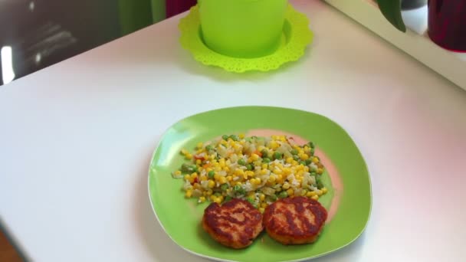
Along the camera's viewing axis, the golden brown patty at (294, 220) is one hundred centimetres out.
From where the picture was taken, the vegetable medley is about one hundred eight centimetres away.
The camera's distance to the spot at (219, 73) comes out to one hundred twenty-four centimetres.
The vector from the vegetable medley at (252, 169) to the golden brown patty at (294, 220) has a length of eleven centimetres.
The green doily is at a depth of one hundred twenty-four centimetres.
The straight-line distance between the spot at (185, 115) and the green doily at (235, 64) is twelve centimetres.
